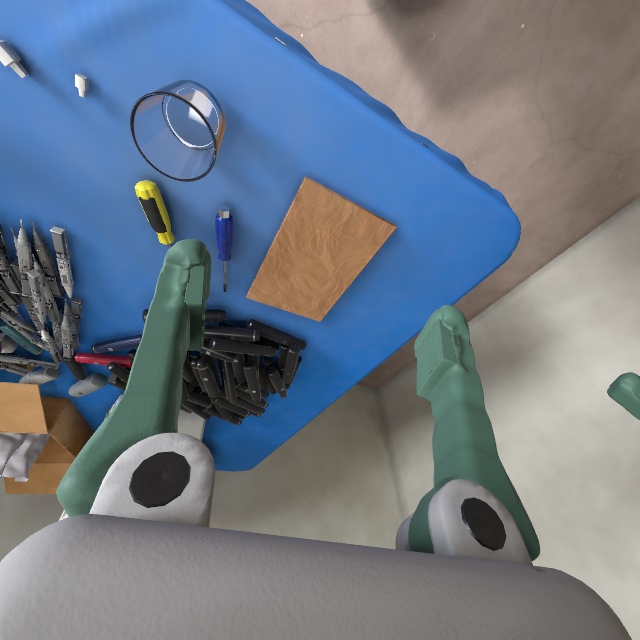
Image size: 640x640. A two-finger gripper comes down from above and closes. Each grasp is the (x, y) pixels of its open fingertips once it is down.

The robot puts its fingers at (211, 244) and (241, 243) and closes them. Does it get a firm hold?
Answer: Yes

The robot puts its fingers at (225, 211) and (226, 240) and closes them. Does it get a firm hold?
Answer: No

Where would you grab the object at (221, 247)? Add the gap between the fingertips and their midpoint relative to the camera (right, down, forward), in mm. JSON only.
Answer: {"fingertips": [[210, 229], [240, 234]], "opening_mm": 47, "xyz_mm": [-152, -142, 462]}

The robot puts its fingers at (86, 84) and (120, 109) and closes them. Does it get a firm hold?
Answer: No

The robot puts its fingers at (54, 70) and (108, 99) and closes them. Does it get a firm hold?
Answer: Yes

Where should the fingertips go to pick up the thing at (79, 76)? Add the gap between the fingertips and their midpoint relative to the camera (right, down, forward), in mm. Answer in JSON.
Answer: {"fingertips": [[64, 73], [100, 99]], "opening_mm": 34, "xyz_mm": [-266, -262, 322]}

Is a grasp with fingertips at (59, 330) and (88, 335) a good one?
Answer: Yes

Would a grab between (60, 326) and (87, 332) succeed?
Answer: Yes

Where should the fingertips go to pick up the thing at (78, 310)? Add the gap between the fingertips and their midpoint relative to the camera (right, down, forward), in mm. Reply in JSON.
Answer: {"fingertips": [[56, 321], [91, 330]], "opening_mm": 60, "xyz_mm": [-513, 13, 600]}

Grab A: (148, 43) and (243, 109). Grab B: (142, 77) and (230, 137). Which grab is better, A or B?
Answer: B

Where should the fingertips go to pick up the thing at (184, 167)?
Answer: [[159, 78], [225, 148]]

